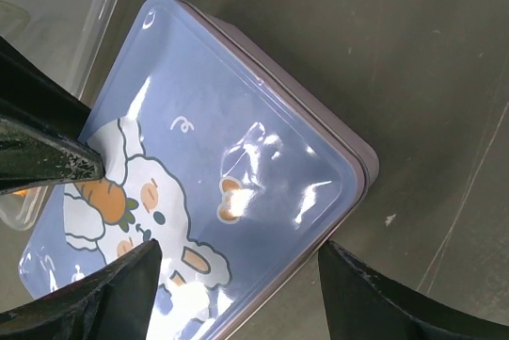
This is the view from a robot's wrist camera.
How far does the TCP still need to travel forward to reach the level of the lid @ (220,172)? 2.1 cm
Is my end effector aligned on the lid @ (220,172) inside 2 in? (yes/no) yes
